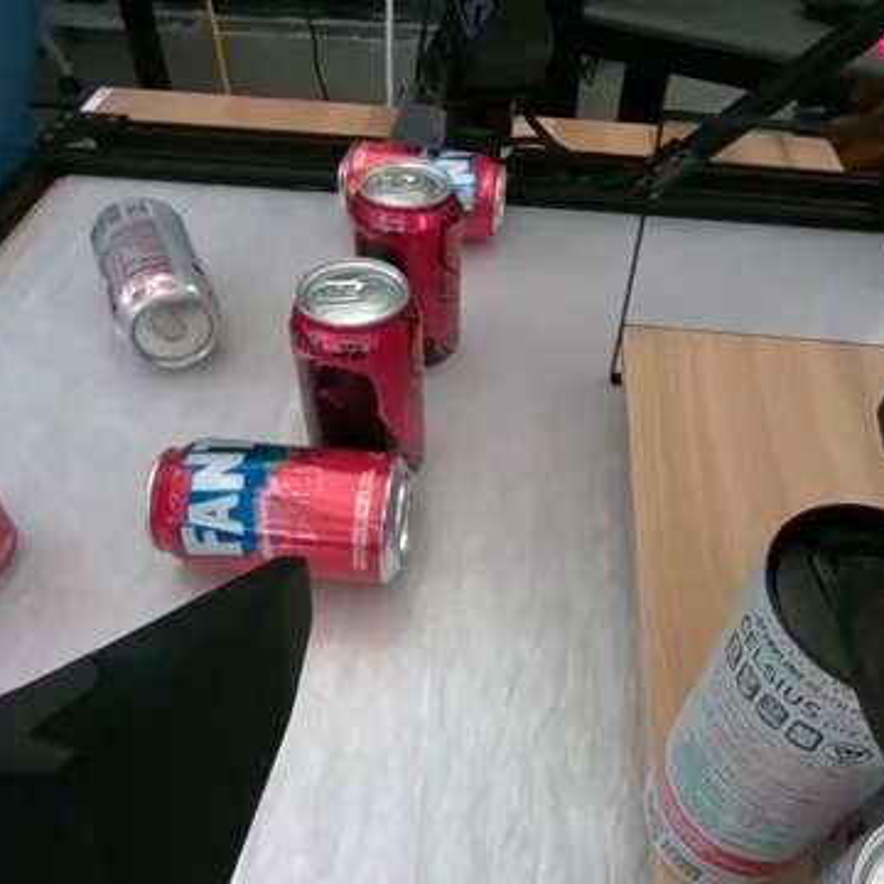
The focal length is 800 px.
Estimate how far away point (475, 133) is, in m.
0.637
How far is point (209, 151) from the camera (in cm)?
69.5
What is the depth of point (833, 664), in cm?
17.7
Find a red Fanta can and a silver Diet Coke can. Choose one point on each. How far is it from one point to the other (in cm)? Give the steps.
Red Fanta can: pixel (254, 502), depth ≈ 37.2 cm
Silver Diet Coke can: pixel (772, 764), depth ≈ 20.7 cm
Difference across the image ≈ 19.4 cm
Depth difference = 37.2 - 20.7 = 16.5 cm
Total distance = √(difference across the image² + depth difference²) = √(19.4² + 16.5²) = 25.5 cm
